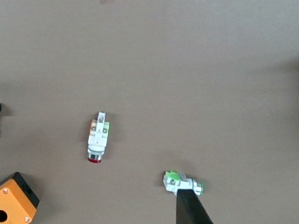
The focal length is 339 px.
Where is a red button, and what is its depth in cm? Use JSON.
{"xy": [98, 139], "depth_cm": 55.0}
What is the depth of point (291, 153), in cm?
57.9
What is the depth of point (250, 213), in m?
0.59
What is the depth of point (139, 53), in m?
0.57
